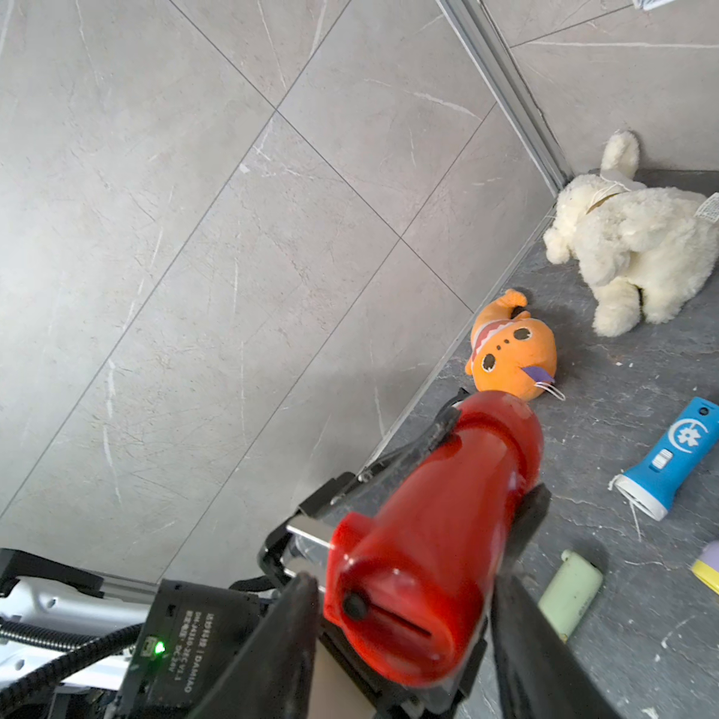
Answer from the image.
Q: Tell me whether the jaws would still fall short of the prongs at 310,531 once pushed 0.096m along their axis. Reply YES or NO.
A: NO
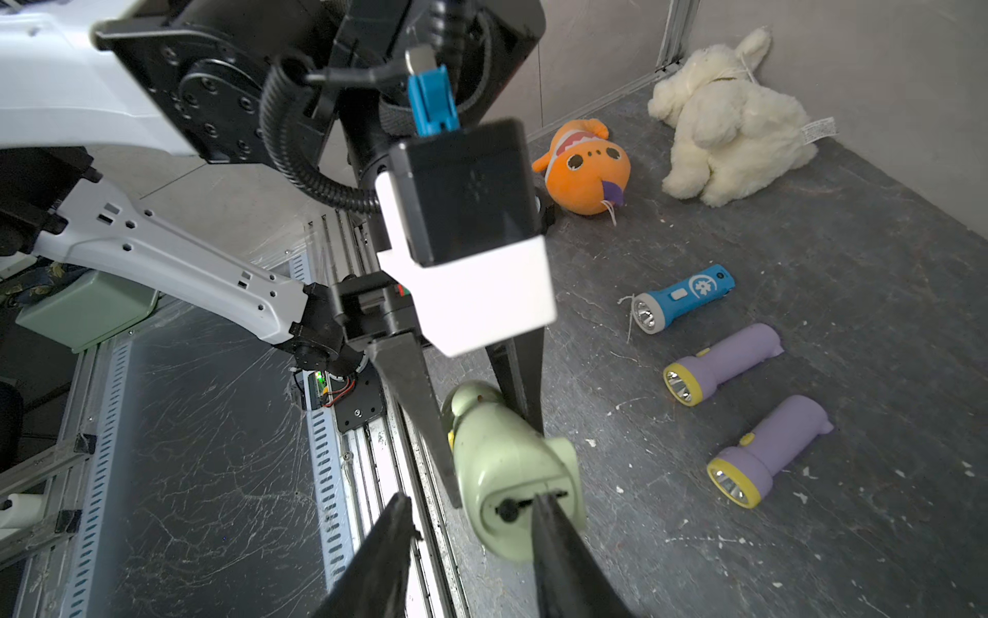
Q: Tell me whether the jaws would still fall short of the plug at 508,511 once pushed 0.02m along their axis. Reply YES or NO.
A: NO
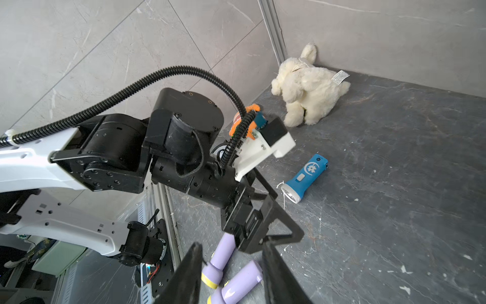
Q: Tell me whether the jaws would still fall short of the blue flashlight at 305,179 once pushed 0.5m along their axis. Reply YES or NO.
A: NO
